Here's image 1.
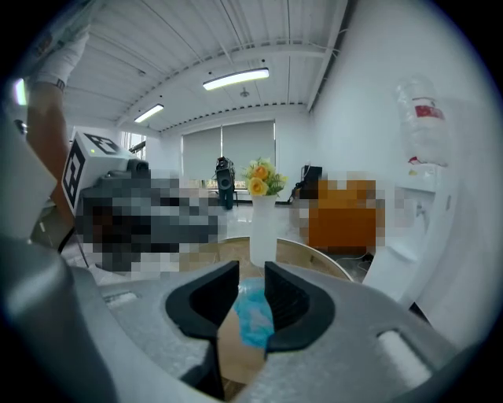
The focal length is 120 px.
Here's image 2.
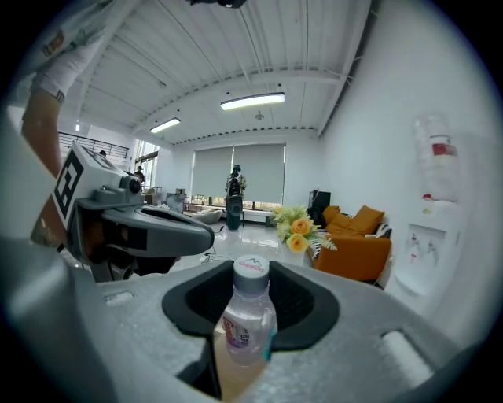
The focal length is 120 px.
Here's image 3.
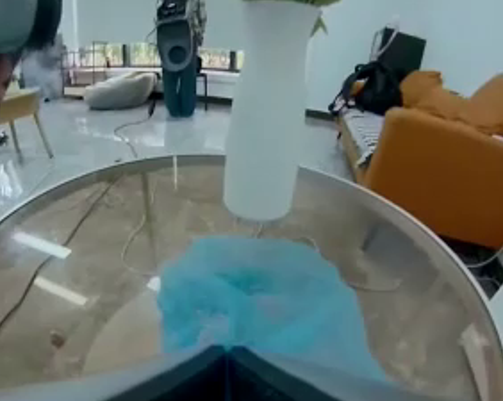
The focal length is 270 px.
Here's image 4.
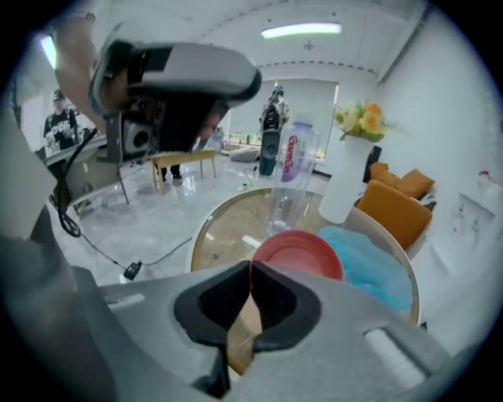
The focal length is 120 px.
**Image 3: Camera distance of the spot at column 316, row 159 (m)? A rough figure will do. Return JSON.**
{"result_m": 2.0}

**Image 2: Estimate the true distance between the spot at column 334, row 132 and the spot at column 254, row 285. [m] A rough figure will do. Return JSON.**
{"result_m": 3.3}

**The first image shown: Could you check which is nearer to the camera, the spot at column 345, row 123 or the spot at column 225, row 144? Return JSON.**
{"result": "spot at column 345, row 123"}

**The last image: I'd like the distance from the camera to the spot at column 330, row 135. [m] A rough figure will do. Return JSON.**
{"result_m": 2.6}

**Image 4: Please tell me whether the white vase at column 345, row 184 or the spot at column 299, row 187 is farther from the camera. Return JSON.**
{"result": "white vase at column 345, row 184"}

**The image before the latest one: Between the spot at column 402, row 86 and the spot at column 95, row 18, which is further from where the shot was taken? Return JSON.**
{"result": "spot at column 95, row 18"}

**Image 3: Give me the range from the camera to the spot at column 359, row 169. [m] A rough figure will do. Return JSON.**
{"result_m": 1.0}

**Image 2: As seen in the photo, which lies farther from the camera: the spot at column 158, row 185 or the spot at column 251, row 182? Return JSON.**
{"result": "spot at column 158, row 185"}

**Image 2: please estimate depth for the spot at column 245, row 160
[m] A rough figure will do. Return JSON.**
{"result_m": 3.9}

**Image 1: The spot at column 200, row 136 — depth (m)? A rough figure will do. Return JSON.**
{"result_m": 3.8}

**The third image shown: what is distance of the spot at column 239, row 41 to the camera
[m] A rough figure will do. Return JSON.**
{"result_m": 3.3}

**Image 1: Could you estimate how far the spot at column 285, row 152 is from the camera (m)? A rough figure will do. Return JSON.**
{"result_m": 3.3}

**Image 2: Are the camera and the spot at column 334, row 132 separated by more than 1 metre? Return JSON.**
{"result": true}

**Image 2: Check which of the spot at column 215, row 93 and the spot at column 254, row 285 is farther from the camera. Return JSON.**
{"result": "spot at column 215, row 93"}

